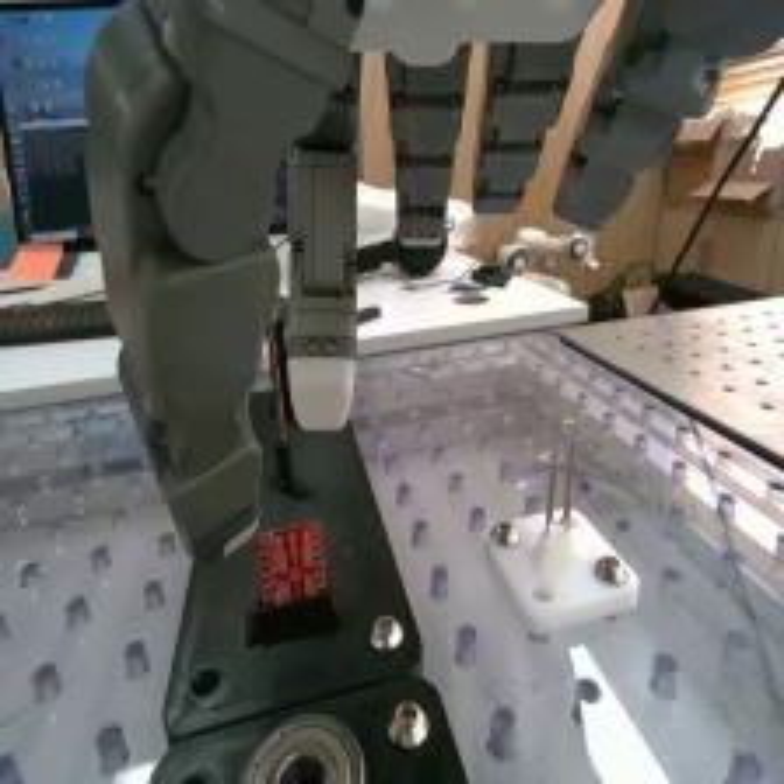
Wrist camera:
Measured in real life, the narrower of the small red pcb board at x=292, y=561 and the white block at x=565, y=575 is the small red pcb board.
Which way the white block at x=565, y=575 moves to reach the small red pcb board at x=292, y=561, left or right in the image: left.
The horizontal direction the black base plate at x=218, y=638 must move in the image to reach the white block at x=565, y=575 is right.
